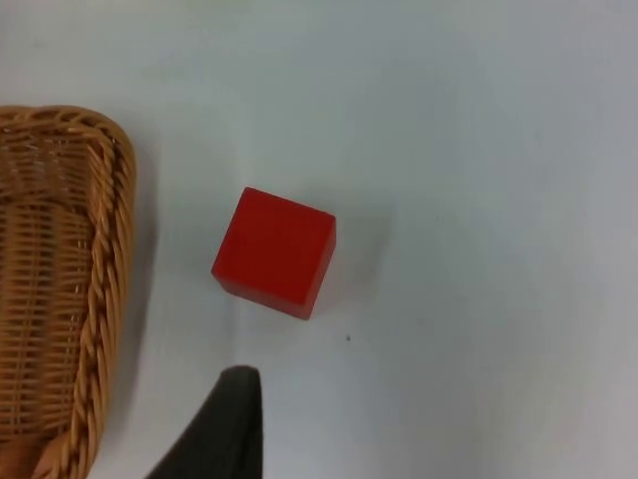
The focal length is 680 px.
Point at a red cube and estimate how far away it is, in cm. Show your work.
Location: (273, 260)
Edges: (257, 302), (293, 201)
Apparent size = √((293 - 257)² + (302 - 201)²) = 107 px
Physical size ≈ 5.7 cm
Distance from the camera = focal length × physical size / apparent size = 680 × 5.7 / 107 = 36.2 cm
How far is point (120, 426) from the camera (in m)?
0.360
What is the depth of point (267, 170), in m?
0.401
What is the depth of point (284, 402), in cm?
35.9
